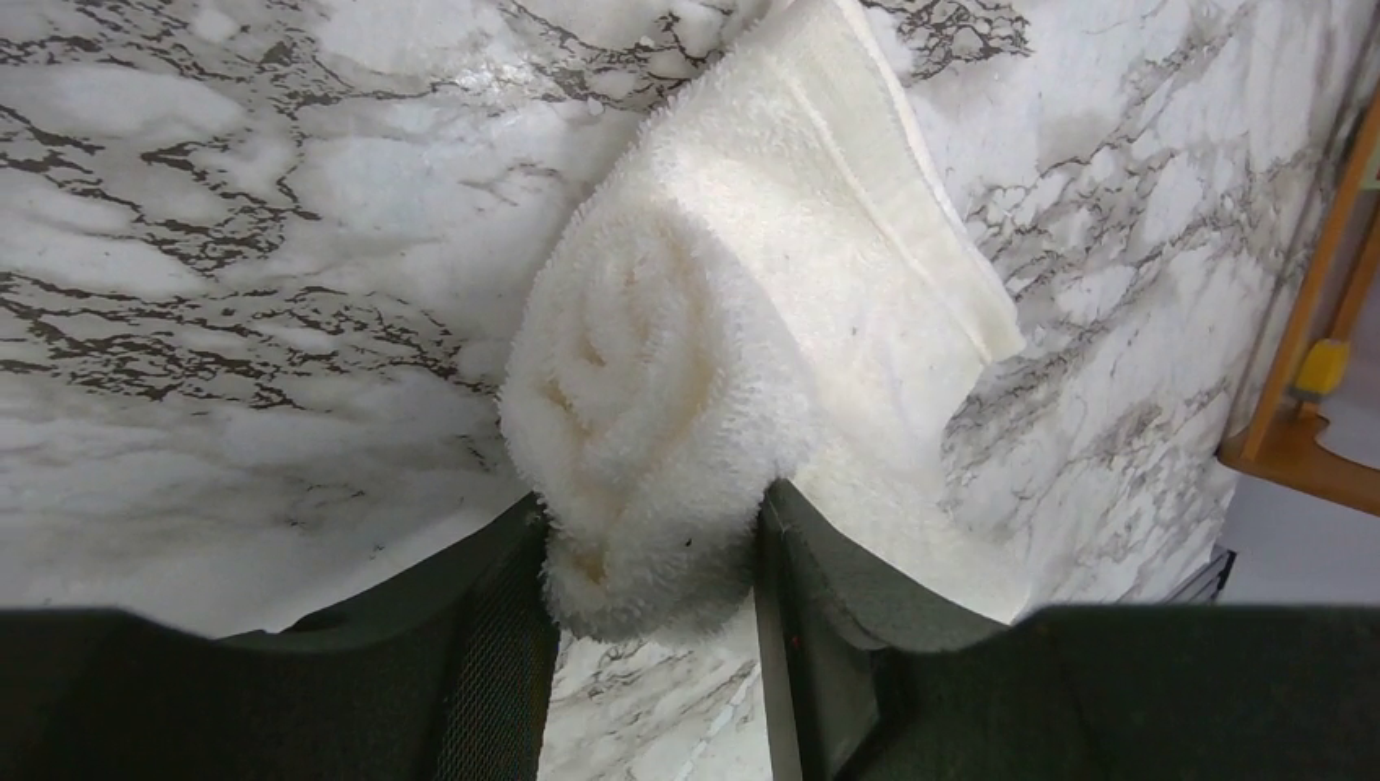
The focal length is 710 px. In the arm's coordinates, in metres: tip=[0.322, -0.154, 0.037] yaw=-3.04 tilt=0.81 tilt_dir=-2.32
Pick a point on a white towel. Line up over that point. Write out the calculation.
White towel: at (768, 324)
Spot straight below the gripper: (596, 445)
Error right in the picture ~ 0.008 m
Error up in the picture ~ 0.038 m
Picture right, in the arm's axes = (cos(yaw), sin(yaw)) = (cos(-3.04), sin(-3.04)) = (-0.995, -0.101)
Picture up, in the arm's axes = (-sin(yaw), cos(yaw)) = (0.101, -0.995)
Move = error right * picture right + error up * picture up = 0.008 * (-0.995, -0.101) + 0.038 * (0.101, -0.995) = (-0.004, -0.039) m
New position = tip + move = (0.322, -0.154) + (-0.004, -0.039) = (0.318, -0.193) m
Distance to move = sqrt((-0.004)**2 + (-0.039)**2) = 0.039 m
Lined up before the move (within 0.02 m)? 0.039 >= 0.02, so no
